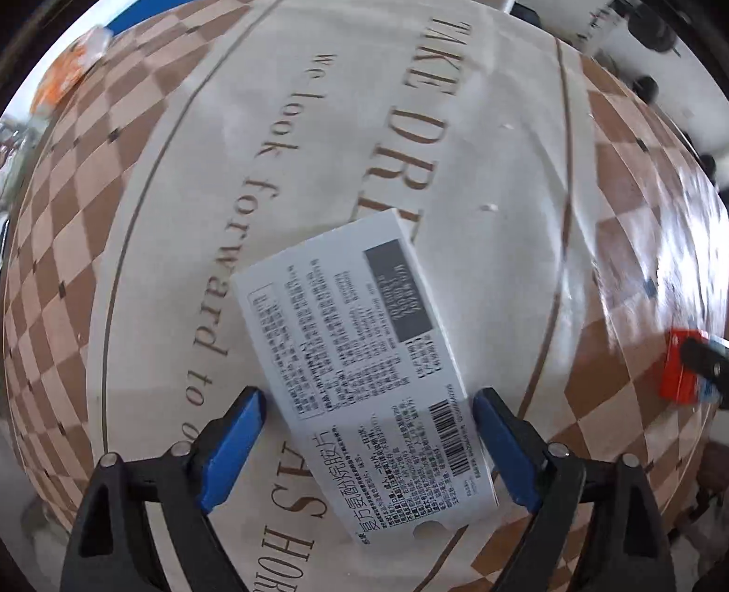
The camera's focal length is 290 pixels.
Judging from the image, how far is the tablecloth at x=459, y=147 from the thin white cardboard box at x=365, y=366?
It's about 14.4 centimetres.
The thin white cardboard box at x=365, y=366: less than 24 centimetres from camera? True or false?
true
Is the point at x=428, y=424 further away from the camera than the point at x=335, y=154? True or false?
false
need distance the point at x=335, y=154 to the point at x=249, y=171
5.9 centimetres or so.
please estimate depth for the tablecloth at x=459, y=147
Its depth is about 15.9 centimetres.
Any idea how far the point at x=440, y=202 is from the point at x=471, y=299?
Roughly 5.8 centimetres in a straight line.
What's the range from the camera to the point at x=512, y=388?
Its depth is about 14.9 centimetres.
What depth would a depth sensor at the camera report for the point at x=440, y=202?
Roughly 15.8 centimetres.
